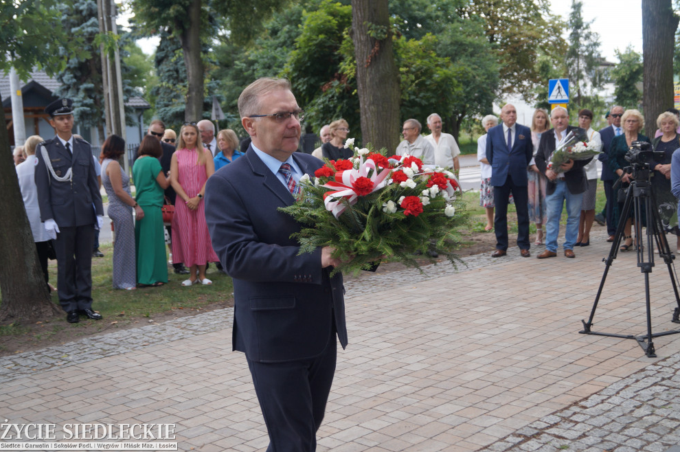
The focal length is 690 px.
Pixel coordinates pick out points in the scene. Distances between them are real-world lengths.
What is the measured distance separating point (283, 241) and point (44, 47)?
711 centimetres

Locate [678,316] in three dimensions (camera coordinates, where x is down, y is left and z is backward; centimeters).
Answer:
(90, -340, -692)

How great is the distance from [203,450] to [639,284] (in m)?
6.42

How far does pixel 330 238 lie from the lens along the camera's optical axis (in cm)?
286

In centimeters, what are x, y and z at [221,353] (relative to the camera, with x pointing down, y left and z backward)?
(120, 111, -651)

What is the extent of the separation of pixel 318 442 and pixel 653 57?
12431 mm

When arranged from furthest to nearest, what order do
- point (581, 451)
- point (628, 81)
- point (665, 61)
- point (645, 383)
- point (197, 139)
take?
point (628, 81), point (665, 61), point (197, 139), point (645, 383), point (581, 451)

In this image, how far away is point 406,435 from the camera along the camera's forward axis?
14.7 ft

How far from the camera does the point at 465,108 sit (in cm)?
4213

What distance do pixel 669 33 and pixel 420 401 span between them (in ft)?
38.7

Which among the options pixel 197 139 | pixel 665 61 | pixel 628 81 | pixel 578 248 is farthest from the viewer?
pixel 628 81

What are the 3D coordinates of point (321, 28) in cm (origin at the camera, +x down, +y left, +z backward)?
(-422, 40, -1477)

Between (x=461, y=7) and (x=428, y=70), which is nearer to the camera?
(x=428, y=70)

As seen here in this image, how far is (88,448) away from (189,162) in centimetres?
576

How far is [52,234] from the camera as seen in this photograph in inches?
304

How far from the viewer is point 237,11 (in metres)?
24.0

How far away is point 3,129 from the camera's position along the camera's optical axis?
7.88 metres

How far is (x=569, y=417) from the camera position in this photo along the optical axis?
464 centimetres

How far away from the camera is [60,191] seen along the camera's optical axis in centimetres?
776

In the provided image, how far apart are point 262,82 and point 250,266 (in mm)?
869

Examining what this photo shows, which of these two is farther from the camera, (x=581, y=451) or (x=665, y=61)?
(x=665, y=61)

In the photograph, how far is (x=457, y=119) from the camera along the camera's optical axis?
4482 centimetres

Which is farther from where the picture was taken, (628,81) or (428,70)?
(628,81)
